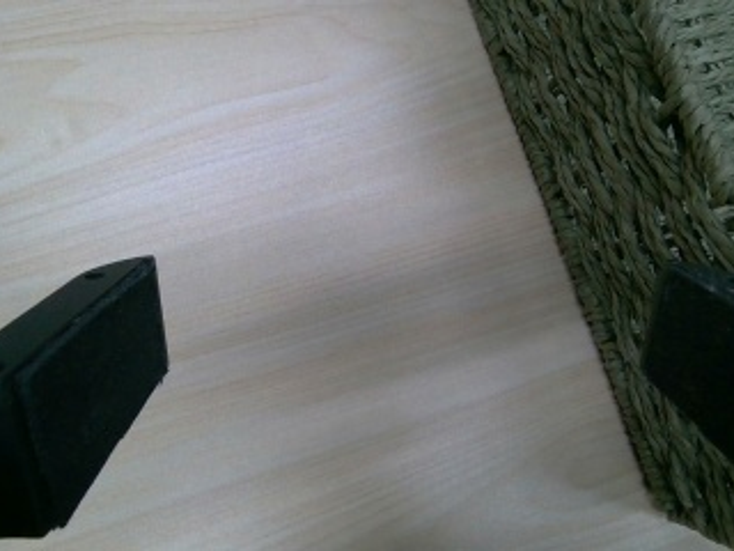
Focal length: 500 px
* **the spot at (620, 311) camera distance:** 16.2cm
* **the spot at (473, 97) depth value:** 19.4cm
* **the spot at (180, 396) z-depth:** 16.7cm
* **the spot at (462, 338) → the spot at (180, 396) length:** 9.9cm
